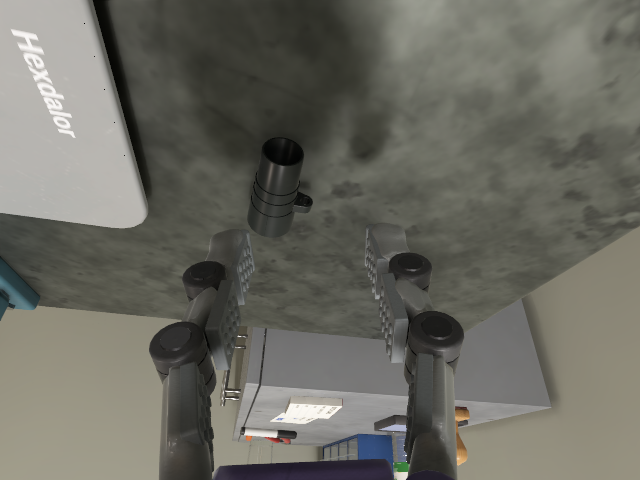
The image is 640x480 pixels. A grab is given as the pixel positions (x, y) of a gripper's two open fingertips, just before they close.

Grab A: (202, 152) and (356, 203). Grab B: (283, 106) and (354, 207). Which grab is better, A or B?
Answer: A

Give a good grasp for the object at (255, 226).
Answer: [[230, 170], [335, 192]]

